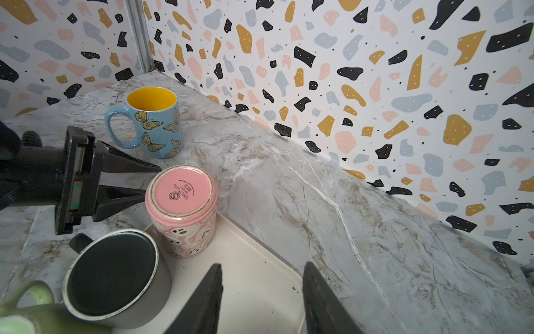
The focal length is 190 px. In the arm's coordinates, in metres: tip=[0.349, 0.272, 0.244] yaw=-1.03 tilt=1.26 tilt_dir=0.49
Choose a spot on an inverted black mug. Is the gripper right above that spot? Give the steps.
Inverted black mug: at (113, 269)
Going straight down, the gripper lands at: (231, 331)
Error right in the picture ≈ -0.131 m
Error up in the picture ≈ 0.036 m
Picture right, in the arm's axes = (cos(yaw), sin(yaw)) = (cos(-1.03), sin(-1.03)) = (0.515, -0.857)
Picture up, in the arm's axes = (-sin(yaw), cos(yaw)) = (0.857, 0.515)
Move = error right × picture right + error up × picture up = -0.131 × (0.515, -0.857) + 0.036 × (0.857, 0.515) = (-0.037, 0.131) m
New position = tip + move = (0.349, 0.272) + (-0.037, 0.131) = (0.312, 0.403) m
Length of the move = √((-0.037)² + 0.131²) = 0.136 m
Lined up (within 0.02 m)? 0.136 ≥ 0.02, so no
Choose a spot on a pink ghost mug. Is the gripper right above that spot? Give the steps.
Pink ghost mug: at (182, 202)
Going straight down, the gripper lands at: (231, 331)
Error right in the picture ≈ -0.079 m
Error up in the picture ≈ 0.102 m
Picture right, in the arm's axes = (cos(yaw), sin(yaw)) = (cos(-1.03), sin(-1.03)) = (0.515, -0.857)
Picture up, in the arm's axes = (-sin(yaw), cos(yaw)) = (0.857, 0.515)
Move = error right × picture right + error up × picture up = -0.079 × (0.515, -0.857) + 0.102 × (0.857, 0.515) = (0.047, 0.120) m
New position = tip + move = (0.349, 0.272) + (0.047, 0.120) = (0.396, 0.392) m
Length of the move = √(0.047² + 0.120²) = 0.129 m
Lined up (within 0.02 m)? 0.129 ≥ 0.02, so no
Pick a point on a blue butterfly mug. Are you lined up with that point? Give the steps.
Blue butterfly mug: at (156, 127)
Going straight down, the gripper lands at: (231, 331)
Error right in the picture ≈ -0.175 m
Error up in the picture ≈ 0.265 m
Picture right, in the arm's axes = (cos(yaw), sin(yaw)) = (cos(-1.03), sin(-1.03)) = (0.515, -0.857)
Picture up, in the arm's axes = (-sin(yaw), cos(yaw)) = (0.857, 0.515)
Move = error right × picture right + error up × picture up = -0.175 × (0.515, -0.857) + 0.265 × (0.857, 0.515) = (0.137, 0.286) m
New position = tip + move = (0.349, 0.272) + (0.137, 0.286) = (0.486, 0.558) m
Length of the move = √(0.137² + 0.286²) = 0.317 m
Lined up (within 0.02 m)? 0.317 ≥ 0.02, so no
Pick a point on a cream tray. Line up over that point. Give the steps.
Cream tray: at (260, 253)
Going straight down, the gripper lands at: (231, 331)
Error right in the picture ≈ 0.038 m
Error up in the picture ≈ 0.096 m
Picture right, in the arm's axes = (cos(yaw), sin(yaw)) = (cos(-1.03), sin(-1.03)) = (0.515, -0.857)
Picture up, in the arm's axes = (-sin(yaw), cos(yaw)) = (0.857, 0.515)
Move = error right × picture right + error up × picture up = 0.038 × (0.515, -0.857) + 0.096 × (0.857, 0.515) = (0.102, 0.017) m
New position = tip + move = (0.349, 0.272) + (0.102, 0.017) = (0.451, 0.289) m
Length of the move = √(0.102² + 0.017²) = 0.103 m
Lined up before moving (within 0.02 m)? 0.103 ≥ 0.02, so no
